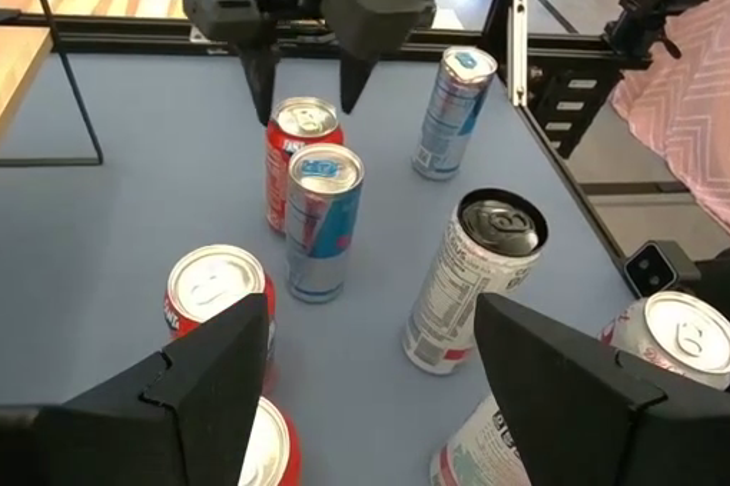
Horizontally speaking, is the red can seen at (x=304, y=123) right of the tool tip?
no
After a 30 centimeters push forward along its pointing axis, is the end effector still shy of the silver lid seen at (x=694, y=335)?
no
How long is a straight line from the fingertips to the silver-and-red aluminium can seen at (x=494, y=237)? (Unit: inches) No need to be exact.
7 inches
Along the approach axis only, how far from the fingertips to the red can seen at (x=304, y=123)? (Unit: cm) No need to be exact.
28 centimeters
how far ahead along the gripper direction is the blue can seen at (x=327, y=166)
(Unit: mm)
217 millimeters
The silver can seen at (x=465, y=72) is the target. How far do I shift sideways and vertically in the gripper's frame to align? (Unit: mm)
118 millimeters right; 48 millimeters up
